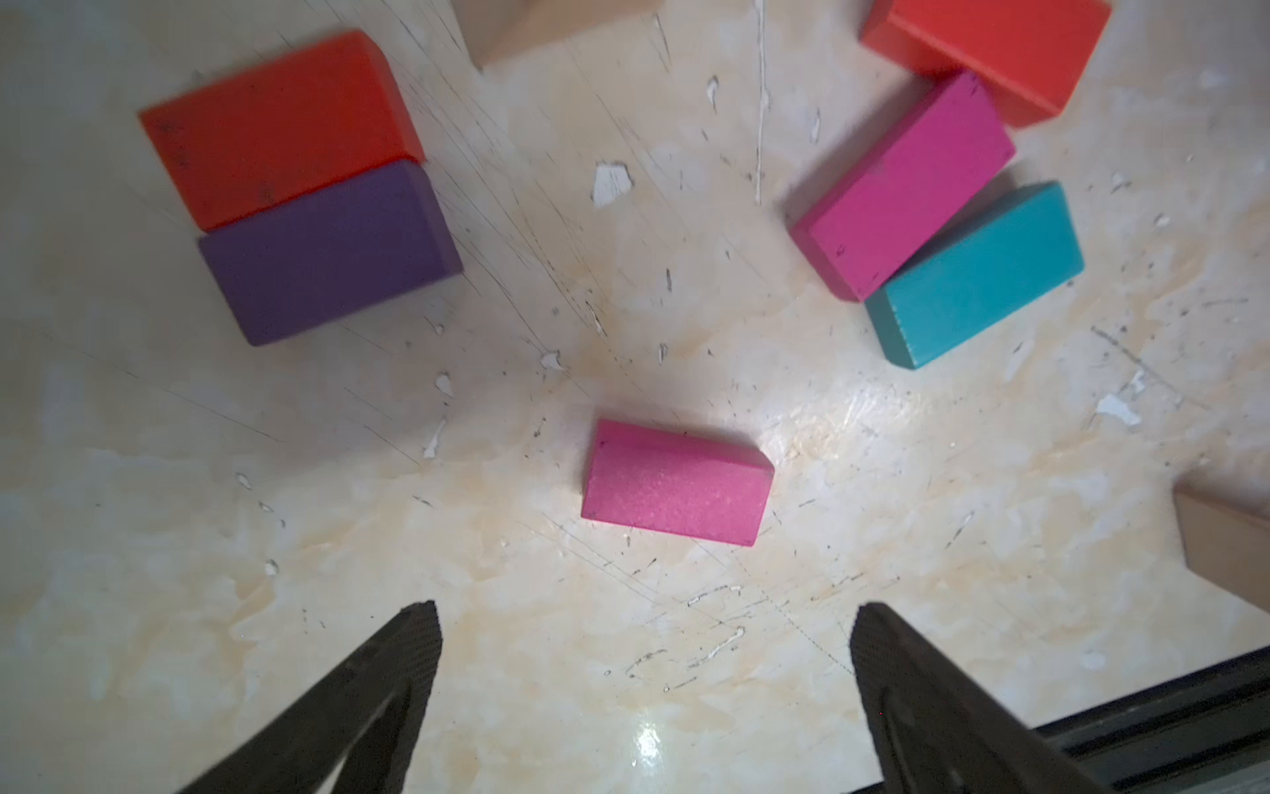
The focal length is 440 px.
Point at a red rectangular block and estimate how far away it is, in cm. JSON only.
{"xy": [282, 123], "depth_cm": 11.5}
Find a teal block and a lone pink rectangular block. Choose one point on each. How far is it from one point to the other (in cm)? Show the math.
Teal block: at (976, 276), depth ≈ 13.9 cm
Lone pink rectangular block: at (677, 484), depth ≈ 14.5 cm
Offset across the image ≈ 11.2 cm
Depth offset = 14.5 − 13.9 = 0.6 cm
Total distance = √(offset across the image² + depth offset²) = √(11.2² + 0.6²) = 11.2 cm
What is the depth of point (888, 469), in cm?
16.7
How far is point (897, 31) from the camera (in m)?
0.124
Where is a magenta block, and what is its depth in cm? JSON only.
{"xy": [903, 200], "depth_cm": 13.2}
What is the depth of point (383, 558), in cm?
15.8
